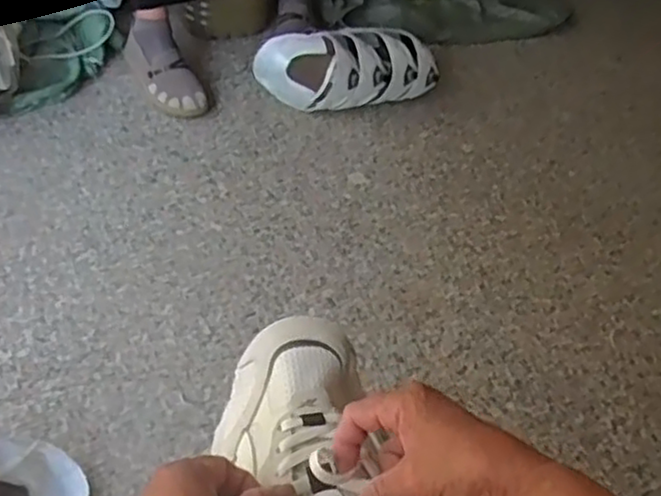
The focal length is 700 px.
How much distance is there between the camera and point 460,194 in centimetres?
131.9

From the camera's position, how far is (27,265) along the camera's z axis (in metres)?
1.074

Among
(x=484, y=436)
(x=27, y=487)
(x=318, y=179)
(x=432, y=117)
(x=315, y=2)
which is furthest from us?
(x=315, y=2)

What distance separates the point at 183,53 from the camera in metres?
1.439

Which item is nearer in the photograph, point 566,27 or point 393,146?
point 393,146

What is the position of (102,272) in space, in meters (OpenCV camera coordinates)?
(-0.353, 0.038, 1.086)

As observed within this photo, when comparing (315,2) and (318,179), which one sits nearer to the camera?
(318,179)

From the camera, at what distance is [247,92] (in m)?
1.437

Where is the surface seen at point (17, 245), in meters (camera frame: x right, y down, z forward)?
(-0.491, -0.004, 1.098)

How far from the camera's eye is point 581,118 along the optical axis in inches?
60.46

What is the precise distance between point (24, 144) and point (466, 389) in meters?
0.870

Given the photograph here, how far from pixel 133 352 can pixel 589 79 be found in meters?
1.250

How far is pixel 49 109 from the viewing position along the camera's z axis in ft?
4.316

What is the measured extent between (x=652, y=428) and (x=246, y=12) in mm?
1159

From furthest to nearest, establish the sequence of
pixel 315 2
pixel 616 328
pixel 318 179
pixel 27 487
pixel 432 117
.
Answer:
1. pixel 315 2
2. pixel 432 117
3. pixel 318 179
4. pixel 616 328
5. pixel 27 487

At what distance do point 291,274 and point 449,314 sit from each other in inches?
10.15

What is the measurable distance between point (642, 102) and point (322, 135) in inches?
29.80

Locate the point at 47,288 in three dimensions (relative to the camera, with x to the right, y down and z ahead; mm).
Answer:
(-425, 61, 1052)

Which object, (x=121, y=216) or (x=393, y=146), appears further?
(x=393, y=146)

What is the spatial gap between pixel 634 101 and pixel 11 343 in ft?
4.509

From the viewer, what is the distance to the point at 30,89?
4.365ft

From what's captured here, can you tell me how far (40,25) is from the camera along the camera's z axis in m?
1.455

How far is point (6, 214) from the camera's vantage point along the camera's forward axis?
44.82 inches
